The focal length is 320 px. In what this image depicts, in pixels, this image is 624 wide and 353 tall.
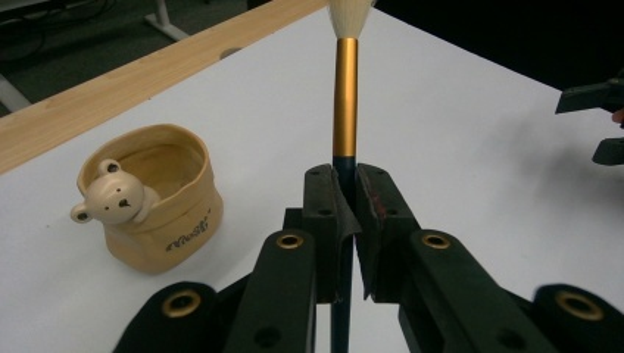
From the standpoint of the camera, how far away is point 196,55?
1.434ft

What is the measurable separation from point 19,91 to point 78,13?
2.095ft

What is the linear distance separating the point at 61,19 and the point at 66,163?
71.99 inches

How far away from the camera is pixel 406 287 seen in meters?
0.078

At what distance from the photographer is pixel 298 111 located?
0.363 metres

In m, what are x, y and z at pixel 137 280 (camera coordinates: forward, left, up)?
(0.233, 0.128, -0.076)

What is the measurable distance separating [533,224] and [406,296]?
296 millimetres

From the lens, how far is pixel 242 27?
49.1cm

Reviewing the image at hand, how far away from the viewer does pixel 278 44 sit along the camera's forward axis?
1.437 feet

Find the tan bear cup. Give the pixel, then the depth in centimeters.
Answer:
[150, 200], 18.4 centimeters

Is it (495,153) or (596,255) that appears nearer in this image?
(596,255)

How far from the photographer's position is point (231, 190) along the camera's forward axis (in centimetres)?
28.8

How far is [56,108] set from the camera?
351 millimetres

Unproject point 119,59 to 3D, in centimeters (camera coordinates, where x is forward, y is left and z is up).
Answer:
(144.8, 87.9, 53.7)

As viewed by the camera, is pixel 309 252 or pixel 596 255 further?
pixel 596 255

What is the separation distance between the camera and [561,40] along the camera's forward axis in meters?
0.518

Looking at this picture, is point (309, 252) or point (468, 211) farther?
point (468, 211)

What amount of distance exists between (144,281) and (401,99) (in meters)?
0.334

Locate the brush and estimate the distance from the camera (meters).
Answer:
[346, 96], 0.102 meters
